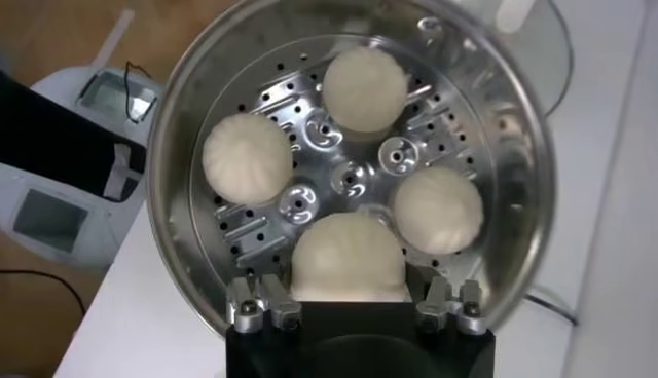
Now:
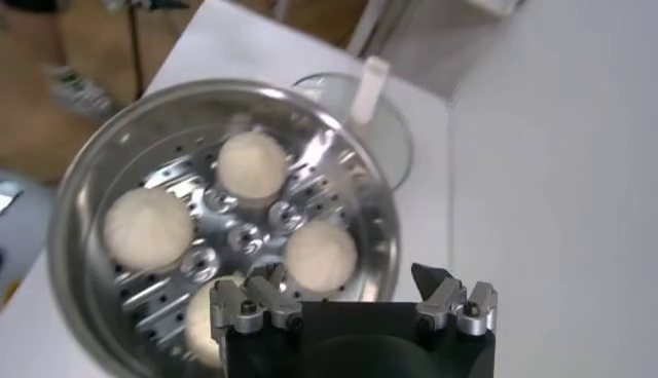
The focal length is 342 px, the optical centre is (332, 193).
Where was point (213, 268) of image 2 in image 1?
[310, 212]
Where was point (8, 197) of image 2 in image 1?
[147, 103]
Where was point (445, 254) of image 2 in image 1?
[591, 213]
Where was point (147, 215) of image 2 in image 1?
[242, 148]
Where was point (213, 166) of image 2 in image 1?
[318, 90]
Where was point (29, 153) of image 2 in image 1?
[161, 62]
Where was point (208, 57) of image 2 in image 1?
out of view
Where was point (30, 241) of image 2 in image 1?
hidden
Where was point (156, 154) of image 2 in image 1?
[256, 73]
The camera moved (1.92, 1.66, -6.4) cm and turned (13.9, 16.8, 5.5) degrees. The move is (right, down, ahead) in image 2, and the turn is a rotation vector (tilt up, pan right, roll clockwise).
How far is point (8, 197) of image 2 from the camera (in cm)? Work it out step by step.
Same point in image 1: (147, 103)
Lens distortion: small
Corrected for the turn = (147, 103) rotated by (-13.9, -16.8, -5.5) degrees = (-9, 204)
Parallax in x = -9 - 8 = -17 px
Pixels from centre = -9 - 332 = -341 px
Depth = (focal length × move right - pixels from centre × move ahead) / parallax = (342 × 1.92 - (-341) × (-6.4)) / (-17) = (656.64 - 2182.4) / (-17) = -1525.76 / (-17) = 89.8 cm
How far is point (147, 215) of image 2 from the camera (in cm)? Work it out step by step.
Same point in image 1: (242, 148)
Lens distortion: small
Corrected for the turn = (242, 148) rotated by (-13.9, -16.8, -5.5) degrees = (121, 247)
Parallax in y = 247 - 215 = 32 px
Pixels from centre = 247 - 193 = 54 px
Depth = (focal length × move down - pixels from centre × move ahead) / parallax = (342 × 1.66 - 54 × (-6.4)) / 32 = (567.72 - (-345.6)) / 32 = 913.32 / 32 = 28.5 cm
